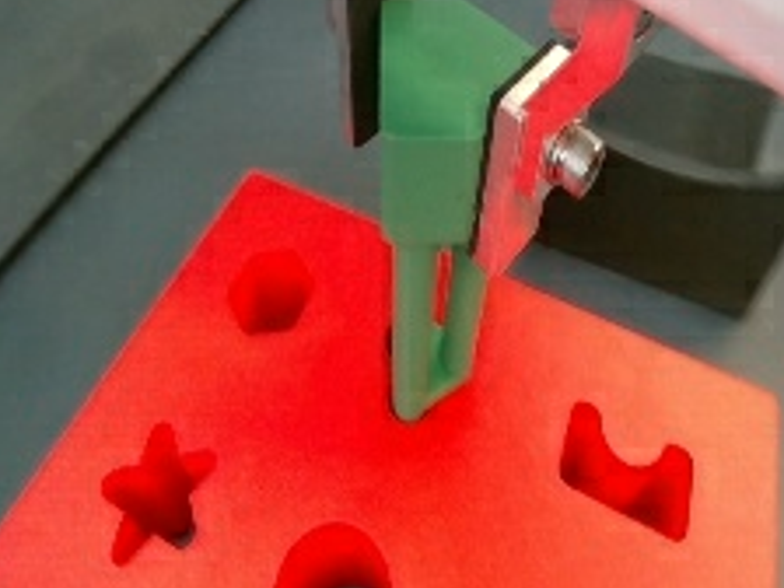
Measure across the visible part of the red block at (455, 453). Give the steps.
True size: about 25.2 cm
Opposite edges: (54, 453), (775, 453)
Size in pixels = 775 - 54 = 721 px
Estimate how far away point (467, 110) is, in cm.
11.8
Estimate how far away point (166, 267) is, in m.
0.30
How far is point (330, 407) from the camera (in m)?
0.20
